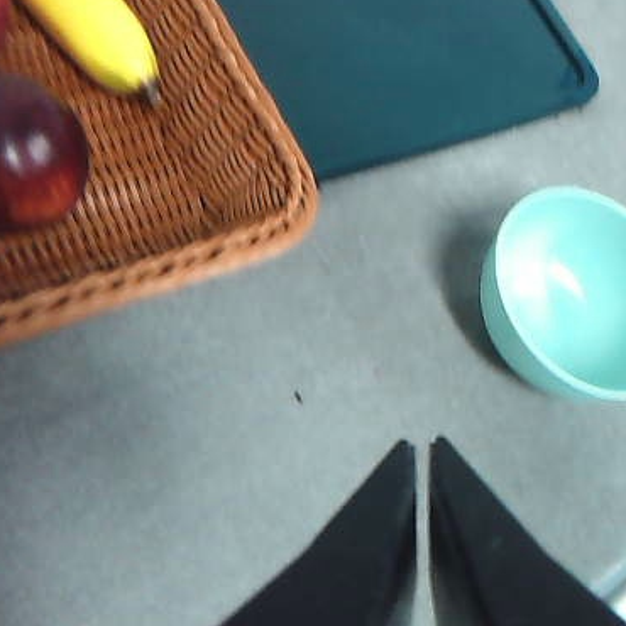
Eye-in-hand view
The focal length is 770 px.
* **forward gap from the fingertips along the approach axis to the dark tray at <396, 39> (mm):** 417
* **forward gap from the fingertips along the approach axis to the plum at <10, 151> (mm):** 192
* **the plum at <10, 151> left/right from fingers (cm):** left by 16.1
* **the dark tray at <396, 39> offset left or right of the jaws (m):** left by 0.019
